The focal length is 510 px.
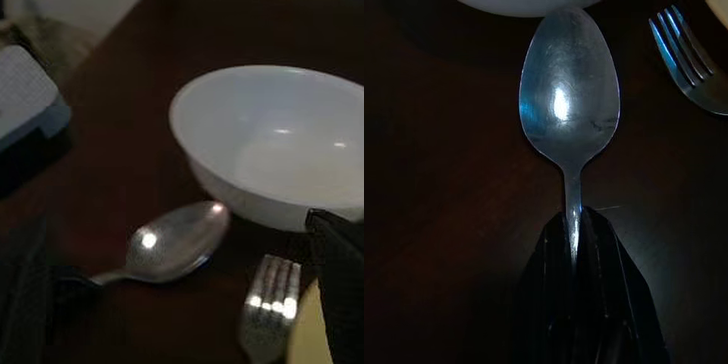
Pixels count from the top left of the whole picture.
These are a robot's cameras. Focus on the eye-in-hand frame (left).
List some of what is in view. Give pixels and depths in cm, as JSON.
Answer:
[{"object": "fork", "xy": [260, 328], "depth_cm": 25.3}]

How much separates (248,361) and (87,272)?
94mm

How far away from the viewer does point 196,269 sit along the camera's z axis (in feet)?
0.918

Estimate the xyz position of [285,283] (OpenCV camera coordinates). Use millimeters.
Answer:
(54, 52, 274)

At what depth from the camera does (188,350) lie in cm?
24.4

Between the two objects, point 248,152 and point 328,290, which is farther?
point 248,152

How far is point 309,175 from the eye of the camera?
0.343 meters

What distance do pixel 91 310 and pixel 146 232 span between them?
2.11 inches

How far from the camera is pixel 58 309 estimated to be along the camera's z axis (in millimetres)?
254

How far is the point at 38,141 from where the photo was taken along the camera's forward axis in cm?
17.1

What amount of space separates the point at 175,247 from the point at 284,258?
61 millimetres

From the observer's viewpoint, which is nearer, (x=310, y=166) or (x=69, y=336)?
(x=69, y=336)

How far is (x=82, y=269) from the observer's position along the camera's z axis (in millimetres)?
278

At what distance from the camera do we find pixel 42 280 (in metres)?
0.090

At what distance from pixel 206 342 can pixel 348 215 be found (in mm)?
97

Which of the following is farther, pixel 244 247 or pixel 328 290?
pixel 244 247

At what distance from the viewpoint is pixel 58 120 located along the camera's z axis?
0.555ft

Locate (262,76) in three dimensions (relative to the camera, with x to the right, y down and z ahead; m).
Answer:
(0.055, -0.073, 0.356)
